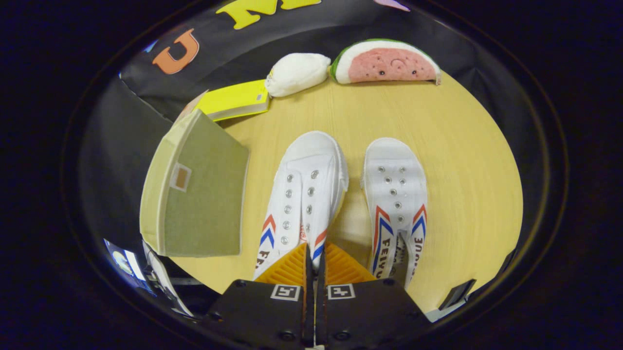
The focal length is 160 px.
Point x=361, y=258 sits 7 in from the camera.
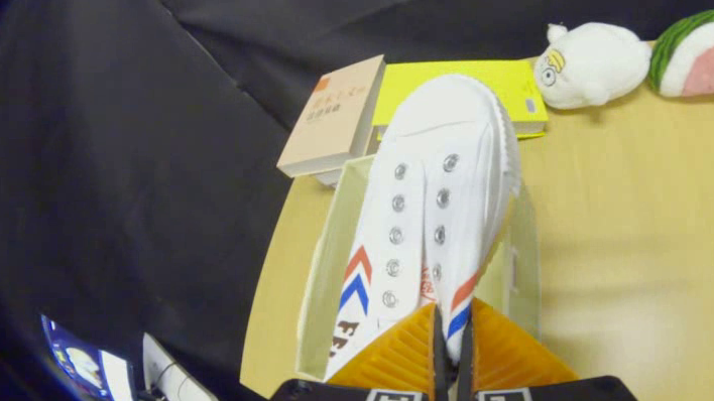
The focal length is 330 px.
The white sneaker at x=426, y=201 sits 6 in from the camera.
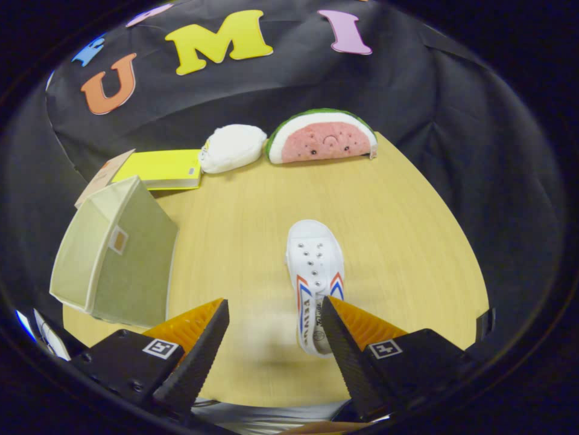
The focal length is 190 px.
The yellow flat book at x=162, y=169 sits 17 in from the camera.
